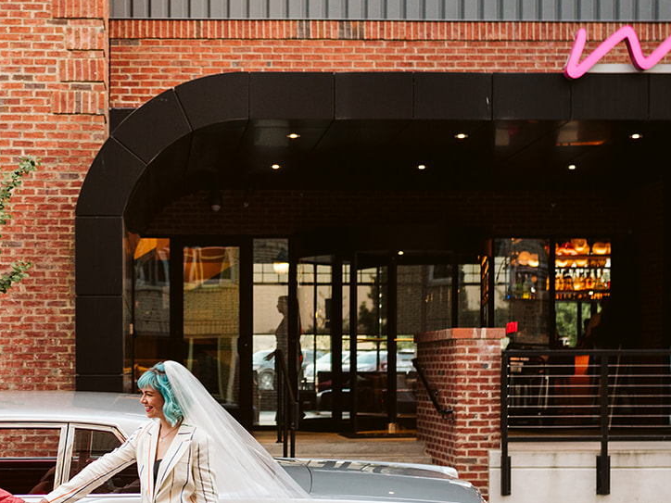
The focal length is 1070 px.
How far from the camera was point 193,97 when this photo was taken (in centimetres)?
995

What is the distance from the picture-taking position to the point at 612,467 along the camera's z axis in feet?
37.0

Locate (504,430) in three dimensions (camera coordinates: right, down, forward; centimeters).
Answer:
(169, 181, 1102)

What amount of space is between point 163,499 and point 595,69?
7128 millimetres

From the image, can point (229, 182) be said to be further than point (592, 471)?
Yes

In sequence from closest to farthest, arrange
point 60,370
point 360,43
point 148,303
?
point 60,370
point 360,43
point 148,303

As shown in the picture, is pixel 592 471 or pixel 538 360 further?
pixel 538 360

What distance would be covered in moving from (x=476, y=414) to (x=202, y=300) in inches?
192

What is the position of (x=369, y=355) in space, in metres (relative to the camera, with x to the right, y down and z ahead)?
(0.45, 1.42, 14.67)

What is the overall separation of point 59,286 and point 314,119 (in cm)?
299

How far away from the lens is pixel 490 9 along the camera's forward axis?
40.5 feet

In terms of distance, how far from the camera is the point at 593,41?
41.1 ft

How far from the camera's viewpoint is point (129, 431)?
19.0 ft

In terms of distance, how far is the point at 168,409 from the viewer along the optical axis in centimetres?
523

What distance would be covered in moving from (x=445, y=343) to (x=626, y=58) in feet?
12.7

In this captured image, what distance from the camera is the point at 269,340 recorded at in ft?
48.2

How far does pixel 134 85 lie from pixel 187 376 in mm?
6745

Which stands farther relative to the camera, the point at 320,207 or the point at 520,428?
the point at 320,207

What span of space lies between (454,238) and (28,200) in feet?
20.1

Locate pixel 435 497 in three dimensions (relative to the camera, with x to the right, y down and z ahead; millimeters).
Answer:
(574, 1439, 6289)

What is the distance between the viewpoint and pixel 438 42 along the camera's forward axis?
12.2 m

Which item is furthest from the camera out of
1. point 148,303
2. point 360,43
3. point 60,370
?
point 148,303

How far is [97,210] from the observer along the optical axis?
971 centimetres
